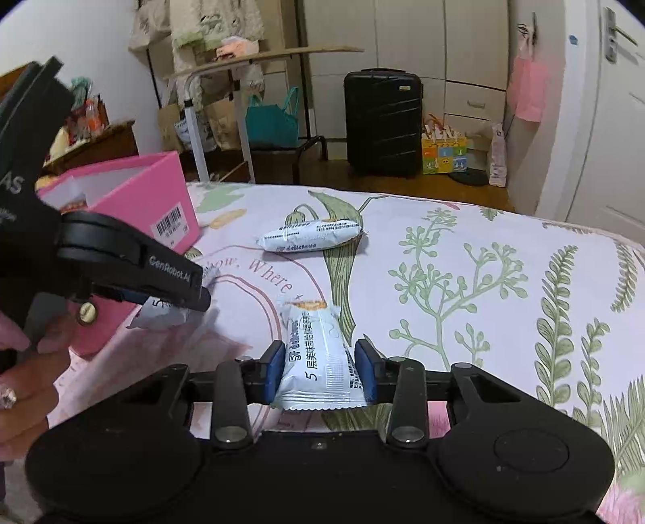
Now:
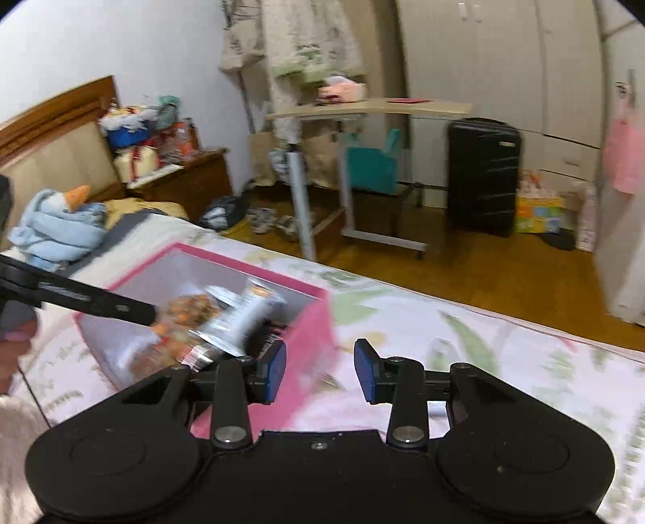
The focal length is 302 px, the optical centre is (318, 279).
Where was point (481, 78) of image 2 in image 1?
[380, 33]
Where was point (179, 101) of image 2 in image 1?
[90, 82]
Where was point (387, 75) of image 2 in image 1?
[288, 39]
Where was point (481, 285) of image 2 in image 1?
hidden
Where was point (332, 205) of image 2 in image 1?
[237, 166]
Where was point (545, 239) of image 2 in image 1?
[453, 178]
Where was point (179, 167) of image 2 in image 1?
[87, 141]
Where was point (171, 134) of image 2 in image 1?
[82, 113]
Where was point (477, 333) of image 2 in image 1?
[342, 199]
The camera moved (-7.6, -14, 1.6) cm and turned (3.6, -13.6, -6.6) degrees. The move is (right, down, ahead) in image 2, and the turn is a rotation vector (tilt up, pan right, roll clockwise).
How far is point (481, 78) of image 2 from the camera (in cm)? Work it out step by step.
Match in image 1: (380, 33)
Lens distortion: too large to triangulate
Depth ≈ 102.1 cm
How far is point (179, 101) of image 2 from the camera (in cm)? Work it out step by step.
Match in image 1: (90, 82)
Lens distortion: too large to triangulate
Depth ≈ 117.3 cm
